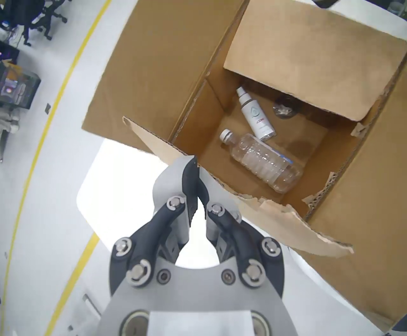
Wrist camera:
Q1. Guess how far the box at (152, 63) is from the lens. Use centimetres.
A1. 19.6 cm

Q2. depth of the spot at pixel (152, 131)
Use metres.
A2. 0.241 m

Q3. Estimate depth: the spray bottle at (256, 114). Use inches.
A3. 12.7 in

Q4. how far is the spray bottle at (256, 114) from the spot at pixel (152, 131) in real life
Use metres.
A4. 0.221 m

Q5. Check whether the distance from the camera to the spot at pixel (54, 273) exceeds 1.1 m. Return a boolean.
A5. true

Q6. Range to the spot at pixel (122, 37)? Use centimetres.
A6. 16.7 cm

